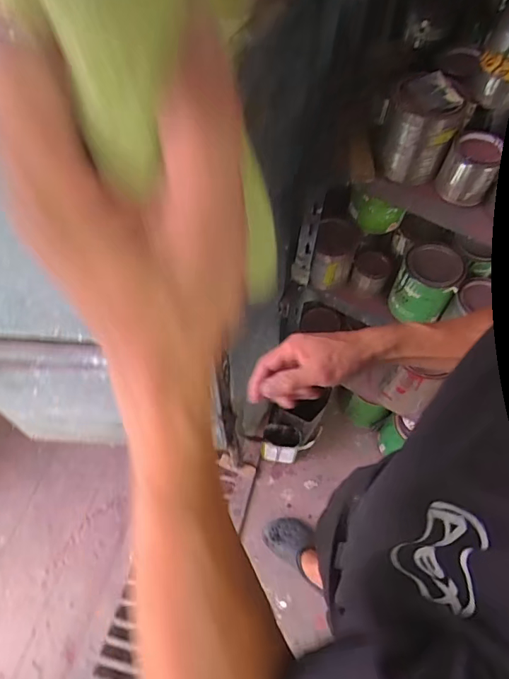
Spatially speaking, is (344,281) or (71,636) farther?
(71,636)

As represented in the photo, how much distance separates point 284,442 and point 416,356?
2.883ft

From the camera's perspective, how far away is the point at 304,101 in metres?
0.680

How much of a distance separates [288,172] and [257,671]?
0.706m

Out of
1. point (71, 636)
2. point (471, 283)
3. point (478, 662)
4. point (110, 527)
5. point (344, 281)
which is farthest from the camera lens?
point (110, 527)

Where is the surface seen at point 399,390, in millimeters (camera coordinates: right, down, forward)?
(349, 123, 1111)

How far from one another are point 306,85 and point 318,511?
1.219 m

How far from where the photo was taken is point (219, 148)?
0.142m

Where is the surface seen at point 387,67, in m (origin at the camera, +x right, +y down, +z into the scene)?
(0.208, -0.424, 0.722)

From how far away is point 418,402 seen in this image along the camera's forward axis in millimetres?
1141

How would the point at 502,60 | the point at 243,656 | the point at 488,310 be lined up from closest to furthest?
the point at 243,656 → the point at 488,310 → the point at 502,60

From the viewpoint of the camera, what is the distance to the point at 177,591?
21.3cm

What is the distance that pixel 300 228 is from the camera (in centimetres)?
89.4

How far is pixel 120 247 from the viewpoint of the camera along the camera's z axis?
0.147 metres

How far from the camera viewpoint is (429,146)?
2.108 feet

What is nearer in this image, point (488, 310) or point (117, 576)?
point (488, 310)

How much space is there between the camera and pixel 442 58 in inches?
28.60

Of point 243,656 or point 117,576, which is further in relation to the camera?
point 117,576

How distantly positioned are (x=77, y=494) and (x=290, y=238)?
43.49 inches

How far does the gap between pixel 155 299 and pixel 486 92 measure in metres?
0.667

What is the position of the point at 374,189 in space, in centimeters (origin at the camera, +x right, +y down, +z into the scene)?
(18.9, -23.7, 73.0)

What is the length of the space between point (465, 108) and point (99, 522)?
1.432m

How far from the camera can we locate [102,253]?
14.7cm
